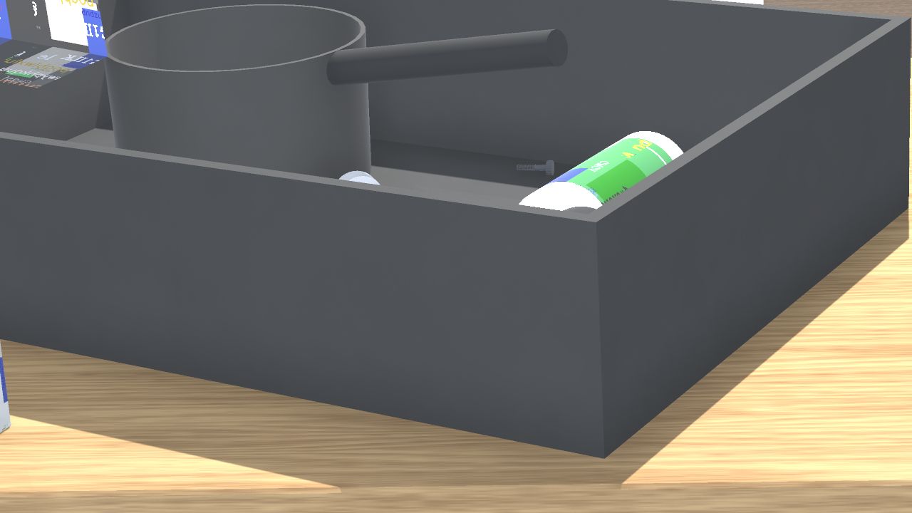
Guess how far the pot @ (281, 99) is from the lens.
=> 146 centimetres
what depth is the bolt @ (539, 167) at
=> 154 centimetres
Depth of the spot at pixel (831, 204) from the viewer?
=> 134 centimetres
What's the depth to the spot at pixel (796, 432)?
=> 115 centimetres
